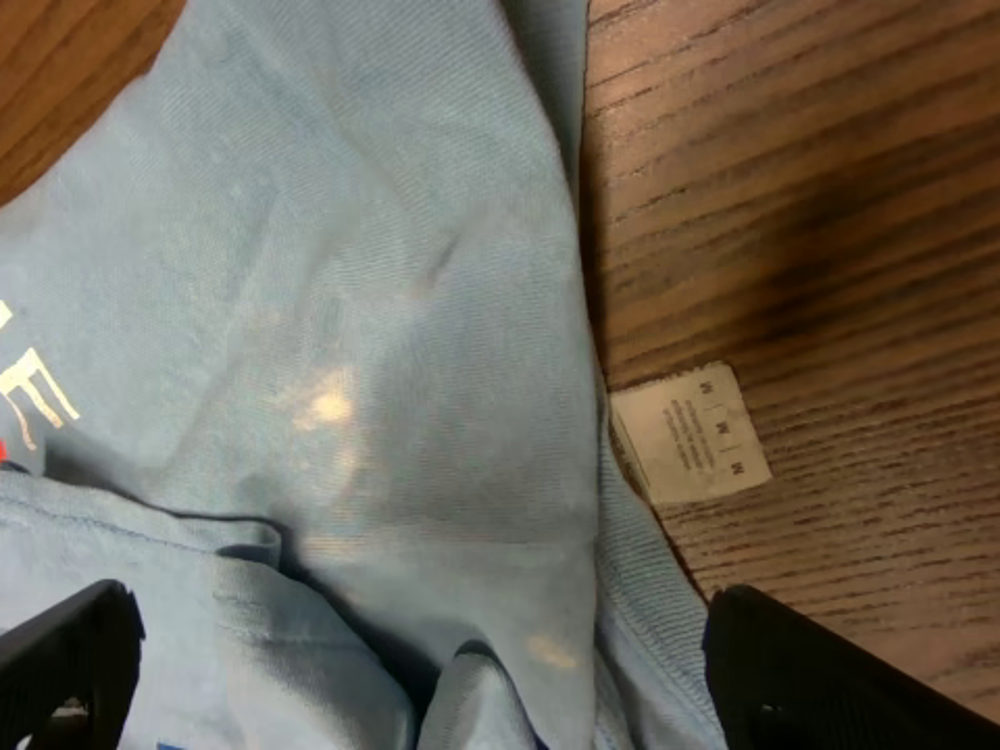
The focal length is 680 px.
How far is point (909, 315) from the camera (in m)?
0.115
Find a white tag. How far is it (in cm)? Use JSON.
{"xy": [684, 428], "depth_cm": 13.5}
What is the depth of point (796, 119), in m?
0.111
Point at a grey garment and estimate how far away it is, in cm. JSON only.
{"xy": [253, 330], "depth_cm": 16.1}
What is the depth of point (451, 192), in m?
0.134
